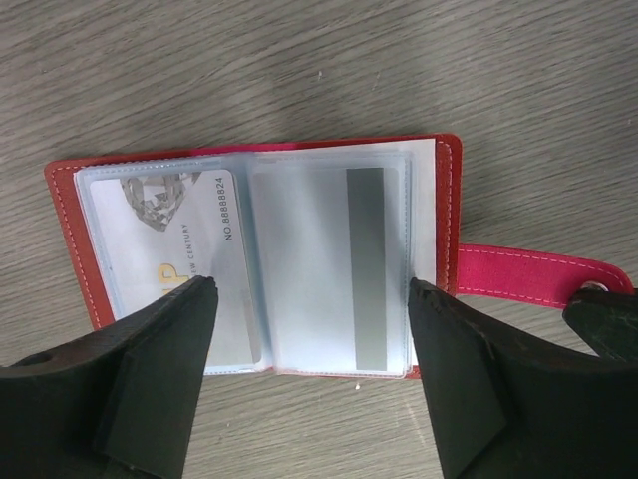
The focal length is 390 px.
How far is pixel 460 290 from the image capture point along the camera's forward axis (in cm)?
15.3

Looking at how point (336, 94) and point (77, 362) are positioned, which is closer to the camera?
point (77, 362)

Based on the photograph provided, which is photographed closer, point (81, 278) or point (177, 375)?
point (177, 375)

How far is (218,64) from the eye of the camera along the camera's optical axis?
0.144 m

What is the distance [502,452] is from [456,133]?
11.3 centimetres

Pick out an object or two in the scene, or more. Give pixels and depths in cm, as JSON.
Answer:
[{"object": "red card holder", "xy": [439, 215], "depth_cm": 14.2}, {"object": "pale credit card", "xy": [179, 249], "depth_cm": 15.3}]

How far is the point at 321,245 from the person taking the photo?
0.487ft

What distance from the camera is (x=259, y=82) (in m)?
0.145

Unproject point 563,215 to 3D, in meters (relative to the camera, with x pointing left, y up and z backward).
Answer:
(-0.101, 0.011, -0.160)

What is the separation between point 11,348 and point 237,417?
0.114 meters

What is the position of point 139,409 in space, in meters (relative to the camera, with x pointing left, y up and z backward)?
(0.039, -0.036, -0.084)

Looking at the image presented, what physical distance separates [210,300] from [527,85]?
141mm

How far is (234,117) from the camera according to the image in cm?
15.0

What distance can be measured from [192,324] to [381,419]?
12.3 centimetres

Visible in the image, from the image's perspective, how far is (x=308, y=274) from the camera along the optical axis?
154 millimetres

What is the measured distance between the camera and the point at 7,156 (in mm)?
156

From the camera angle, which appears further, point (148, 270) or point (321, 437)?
point (321, 437)

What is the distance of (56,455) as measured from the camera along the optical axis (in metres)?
0.062
